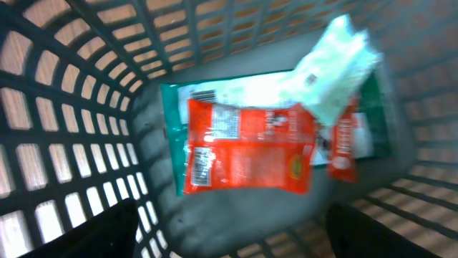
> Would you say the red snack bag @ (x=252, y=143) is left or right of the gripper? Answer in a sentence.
To line up with the red snack bag @ (x=252, y=143), the gripper must shift right.
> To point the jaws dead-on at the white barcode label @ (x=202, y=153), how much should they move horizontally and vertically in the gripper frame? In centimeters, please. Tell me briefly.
Shift 3.1 centimeters left and 6.6 centimeters down.
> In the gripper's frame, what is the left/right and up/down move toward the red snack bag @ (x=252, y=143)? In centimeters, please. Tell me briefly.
Shift 2.4 centimeters right and 5.9 centimeters down.
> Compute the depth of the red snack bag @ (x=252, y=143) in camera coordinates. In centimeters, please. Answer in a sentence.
The red snack bag @ (x=252, y=143) is at a depth of 26.4 centimeters.
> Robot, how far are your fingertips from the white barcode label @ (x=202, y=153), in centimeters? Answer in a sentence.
The Euclidean distance from the gripper fingertips to the white barcode label @ (x=202, y=153) is 16.7 centimeters.
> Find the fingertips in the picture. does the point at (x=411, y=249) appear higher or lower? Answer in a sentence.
In the picture, the point at (x=411, y=249) appears lower than the fingertips.
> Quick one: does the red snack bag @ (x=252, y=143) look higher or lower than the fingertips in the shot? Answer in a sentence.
The red snack bag @ (x=252, y=143) is higher in the shot.
